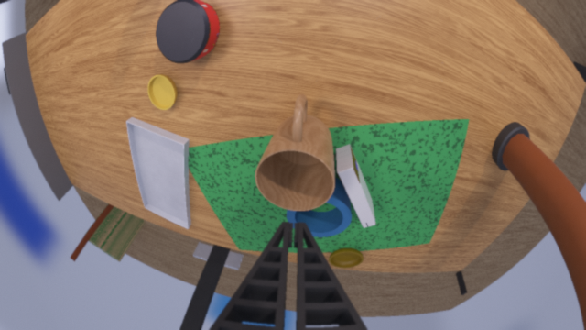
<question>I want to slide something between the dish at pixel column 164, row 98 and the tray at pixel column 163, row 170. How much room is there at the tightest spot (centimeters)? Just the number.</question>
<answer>5</answer>
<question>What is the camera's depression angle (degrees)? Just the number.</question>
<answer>53</answer>
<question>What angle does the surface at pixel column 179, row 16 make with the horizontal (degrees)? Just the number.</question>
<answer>0</answer>
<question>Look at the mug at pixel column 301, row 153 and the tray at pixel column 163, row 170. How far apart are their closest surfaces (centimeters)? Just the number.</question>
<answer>15</answer>
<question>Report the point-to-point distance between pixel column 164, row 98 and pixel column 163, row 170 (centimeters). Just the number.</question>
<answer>16</answer>
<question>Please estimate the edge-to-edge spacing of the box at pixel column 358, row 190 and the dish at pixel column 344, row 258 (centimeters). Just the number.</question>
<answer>14</answer>
